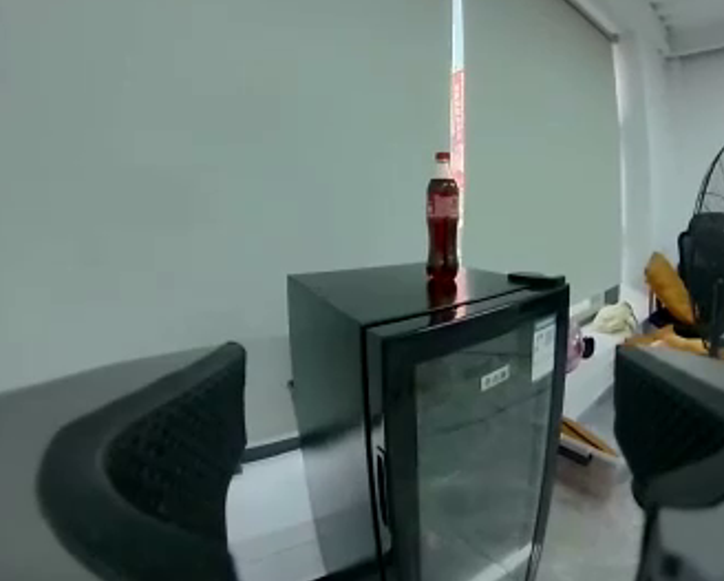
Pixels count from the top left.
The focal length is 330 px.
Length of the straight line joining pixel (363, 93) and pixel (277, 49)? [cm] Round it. ~28 centimetres
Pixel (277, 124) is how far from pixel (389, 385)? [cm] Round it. ~74 centimetres
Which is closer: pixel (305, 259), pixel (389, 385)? Pixel (389, 385)
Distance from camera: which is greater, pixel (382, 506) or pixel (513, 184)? Pixel (513, 184)
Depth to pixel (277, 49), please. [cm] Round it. ~75 centimetres
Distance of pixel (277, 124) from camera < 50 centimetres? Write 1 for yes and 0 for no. 0
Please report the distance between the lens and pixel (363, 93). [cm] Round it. ~89 centimetres
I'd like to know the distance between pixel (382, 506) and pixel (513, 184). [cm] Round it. ~126 centimetres
